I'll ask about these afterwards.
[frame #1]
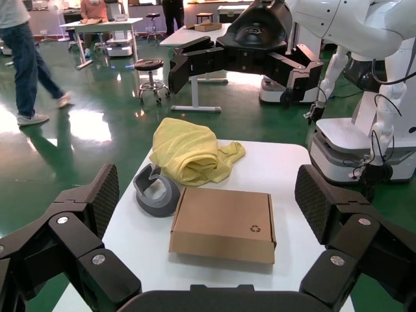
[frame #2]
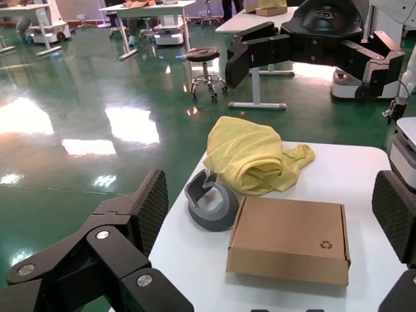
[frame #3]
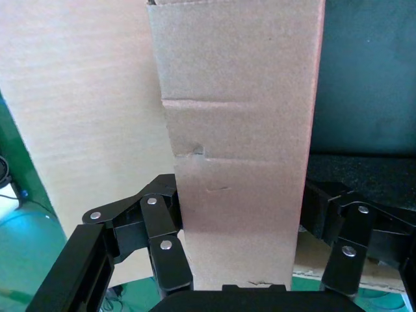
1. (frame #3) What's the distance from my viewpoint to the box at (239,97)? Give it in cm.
The depth is 10.4 cm.
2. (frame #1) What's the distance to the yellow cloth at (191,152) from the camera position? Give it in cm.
Estimated at 93.9 cm.
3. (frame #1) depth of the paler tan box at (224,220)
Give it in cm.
68.2 cm.
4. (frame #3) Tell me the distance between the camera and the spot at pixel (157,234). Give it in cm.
10.0 cm.
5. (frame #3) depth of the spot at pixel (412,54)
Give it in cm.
About 25.4 cm.
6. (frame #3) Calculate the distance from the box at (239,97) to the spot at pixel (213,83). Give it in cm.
Roughly 1.1 cm in a straight line.
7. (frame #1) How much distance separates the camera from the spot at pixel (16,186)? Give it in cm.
Approximately 213.5 cm.
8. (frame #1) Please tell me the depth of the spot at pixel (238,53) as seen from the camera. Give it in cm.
31.4 cm or so.
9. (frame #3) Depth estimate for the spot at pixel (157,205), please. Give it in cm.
Estimated at 11.9 cm.
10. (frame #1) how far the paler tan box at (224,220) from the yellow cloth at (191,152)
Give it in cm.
Estimated: 32.1 cm.
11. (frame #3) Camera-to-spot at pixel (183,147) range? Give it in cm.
It's about 11.7 cm away.
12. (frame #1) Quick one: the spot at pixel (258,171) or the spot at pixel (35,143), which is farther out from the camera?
The spot at pixel (35,143) is further away.
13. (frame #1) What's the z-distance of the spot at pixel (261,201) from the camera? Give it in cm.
Approximately 75.2 cm.
